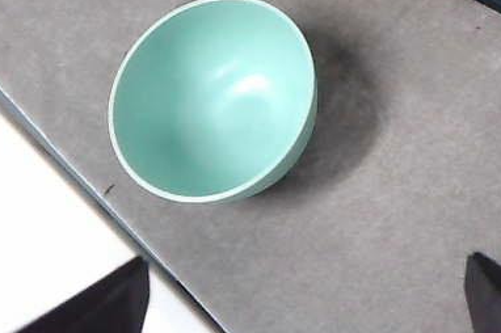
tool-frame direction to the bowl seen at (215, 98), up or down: down
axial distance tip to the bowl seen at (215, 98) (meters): 0.254
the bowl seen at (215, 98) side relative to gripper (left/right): left
